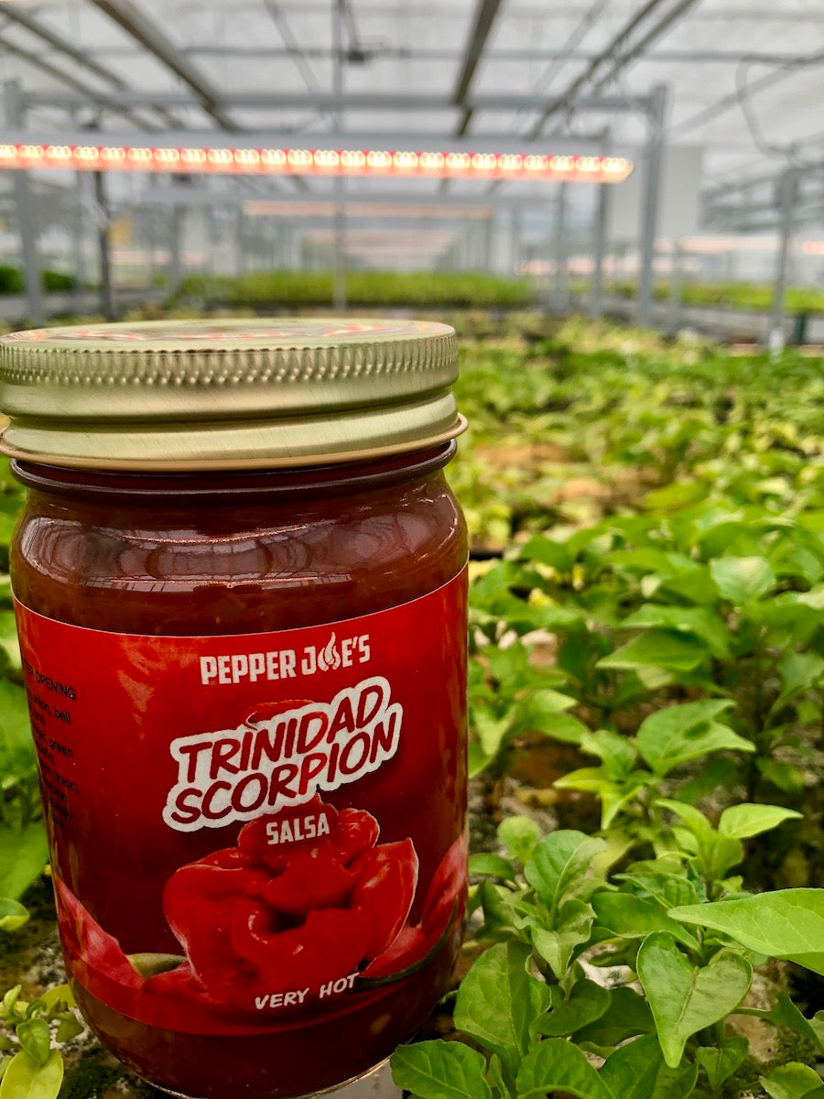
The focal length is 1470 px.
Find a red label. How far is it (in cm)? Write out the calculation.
Position in the image: (254, 811)
Opposite edges: (53, 861), (461, 758)
Size in the image = √((461 - 53)² + (861 - 758)²) = 421 px
Real size ≈ 7.5 cm
Depth = focal length · real size / size in the image = 1470 · 7.5 / 421 = 26.2 cm
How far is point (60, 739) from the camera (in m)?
0.26
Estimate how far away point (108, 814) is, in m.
0.26
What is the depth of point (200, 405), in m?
0.26
